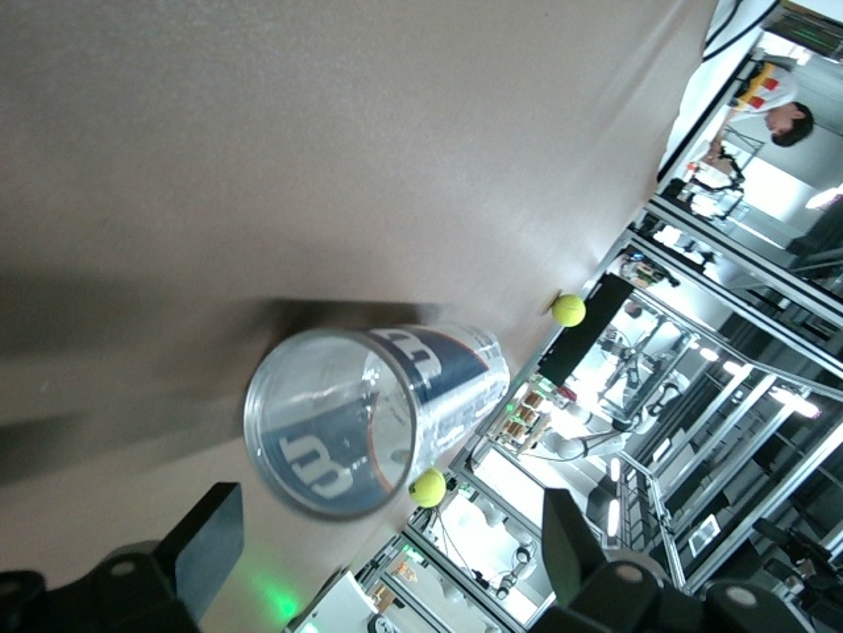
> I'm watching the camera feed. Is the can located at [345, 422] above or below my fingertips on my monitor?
Above
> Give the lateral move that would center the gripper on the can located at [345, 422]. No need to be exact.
Left: 1 in
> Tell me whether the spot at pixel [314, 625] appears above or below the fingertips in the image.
Below
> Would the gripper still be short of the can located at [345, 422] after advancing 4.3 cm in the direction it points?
Yes
